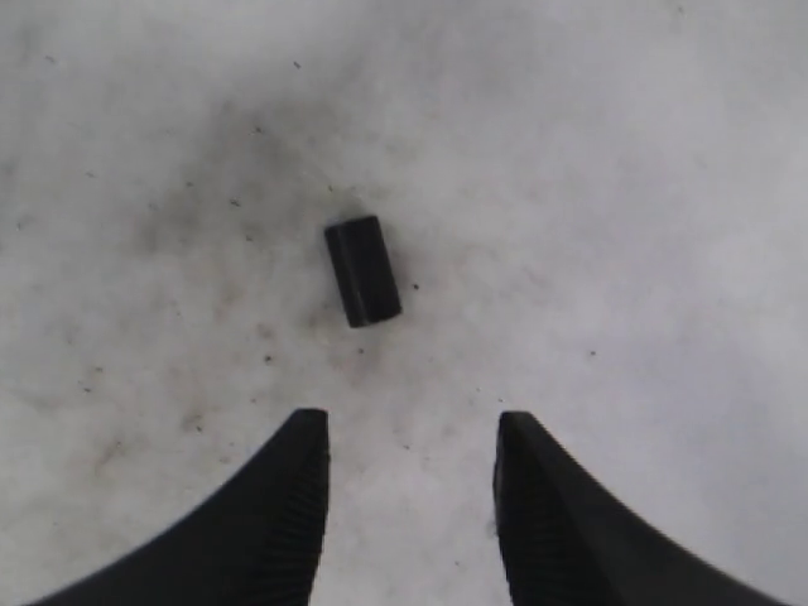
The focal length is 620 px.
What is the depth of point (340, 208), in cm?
21.1
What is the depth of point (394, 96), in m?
0.217
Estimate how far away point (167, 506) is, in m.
0.196
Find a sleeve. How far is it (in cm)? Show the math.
Location: (362, 270)
Edge pixels: (349, 220), (376, 322)
Size in pixels = sqrt((376 - 349)**2 + (322 - 220)**2) = 106 px
Actual size ~ 3.3 cm
Depth = focal length * actual size / size in pixels = 620 * 3.3 / 106 = 19.3 cm
